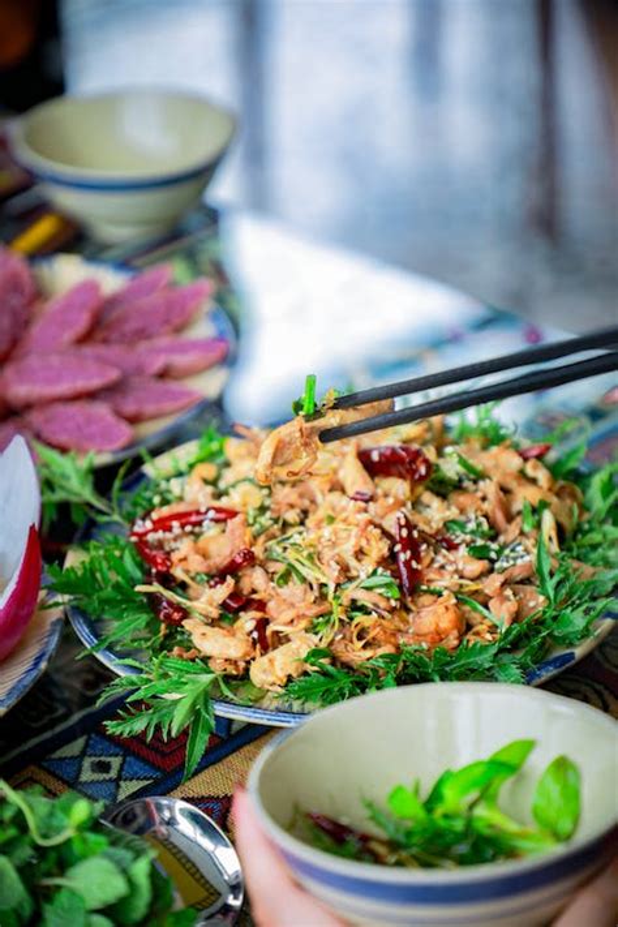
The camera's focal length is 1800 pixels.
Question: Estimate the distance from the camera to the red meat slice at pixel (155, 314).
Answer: around 97.7 centimetres

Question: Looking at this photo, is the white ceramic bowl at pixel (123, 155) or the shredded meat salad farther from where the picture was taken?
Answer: the white ceramic bowl

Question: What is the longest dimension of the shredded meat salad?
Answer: around 18.4 centimetres

